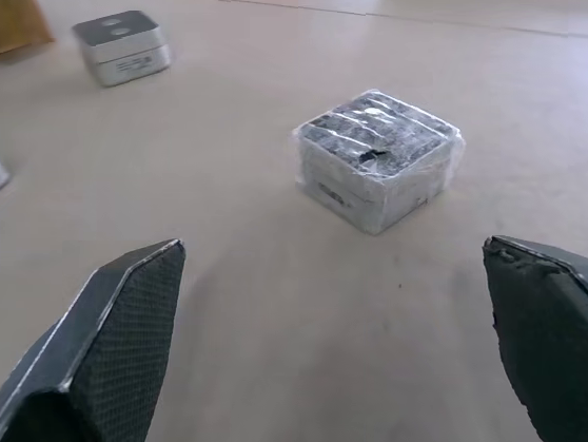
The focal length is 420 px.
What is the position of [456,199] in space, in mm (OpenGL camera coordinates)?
(57, 7, -145)

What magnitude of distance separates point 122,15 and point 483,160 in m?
0.218

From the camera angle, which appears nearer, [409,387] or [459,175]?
[409,387]

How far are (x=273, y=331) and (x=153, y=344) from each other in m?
0.039

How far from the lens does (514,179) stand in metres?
0.148

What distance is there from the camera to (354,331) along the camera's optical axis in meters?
0.111

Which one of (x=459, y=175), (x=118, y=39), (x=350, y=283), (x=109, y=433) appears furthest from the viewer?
(x=118, y=39)

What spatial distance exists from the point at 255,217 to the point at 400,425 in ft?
0.262

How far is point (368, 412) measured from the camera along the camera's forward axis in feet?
0.310

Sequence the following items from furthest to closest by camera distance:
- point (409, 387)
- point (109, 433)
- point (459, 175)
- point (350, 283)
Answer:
1. point (459, 175)
2. point (350, 283)
3. point (409, 387)
4. point (109, 433)

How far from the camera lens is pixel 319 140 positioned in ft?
0.479

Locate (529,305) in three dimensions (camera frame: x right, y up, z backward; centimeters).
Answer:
(4.4, -1.6, -7.7)

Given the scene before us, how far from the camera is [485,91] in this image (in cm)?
19.3

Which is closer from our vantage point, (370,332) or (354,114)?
(370,332)

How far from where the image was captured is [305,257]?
13.0cm

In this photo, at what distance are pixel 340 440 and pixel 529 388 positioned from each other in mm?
41

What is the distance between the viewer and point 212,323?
0.373ft

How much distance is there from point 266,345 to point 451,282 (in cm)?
5.7

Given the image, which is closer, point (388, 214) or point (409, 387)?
point (409, 387)

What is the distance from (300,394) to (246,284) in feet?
0.121

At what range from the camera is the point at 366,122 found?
0.492 feet

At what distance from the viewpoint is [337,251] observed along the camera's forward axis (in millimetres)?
132

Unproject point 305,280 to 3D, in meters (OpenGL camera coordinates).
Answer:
(0.003, -0.017, -0.124)
